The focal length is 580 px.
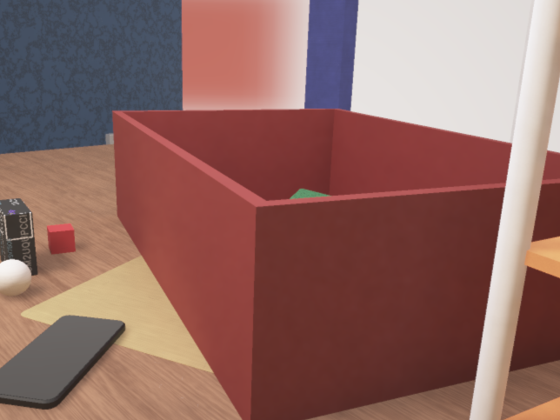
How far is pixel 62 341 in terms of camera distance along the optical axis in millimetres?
515

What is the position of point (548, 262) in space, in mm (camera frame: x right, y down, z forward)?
(165, 32, 361)

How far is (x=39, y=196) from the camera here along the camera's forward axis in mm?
1041

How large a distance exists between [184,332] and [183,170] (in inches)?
6.25

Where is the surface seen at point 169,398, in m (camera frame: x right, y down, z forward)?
(-0.088, 0.150, 0.451)

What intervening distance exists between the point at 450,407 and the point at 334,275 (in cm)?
15.4

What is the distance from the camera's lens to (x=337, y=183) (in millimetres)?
1050

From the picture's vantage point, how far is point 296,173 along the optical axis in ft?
3.424

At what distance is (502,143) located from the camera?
0.691 meters

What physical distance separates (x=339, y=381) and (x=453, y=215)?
0.500 feet

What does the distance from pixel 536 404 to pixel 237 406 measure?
0.240m

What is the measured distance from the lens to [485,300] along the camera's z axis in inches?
18.83

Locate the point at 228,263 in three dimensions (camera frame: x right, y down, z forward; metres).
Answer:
(-0.039, 0.040, 0.431)

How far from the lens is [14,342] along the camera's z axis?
0.526 m

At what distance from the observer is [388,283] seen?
0.431m

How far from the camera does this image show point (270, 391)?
0.412m
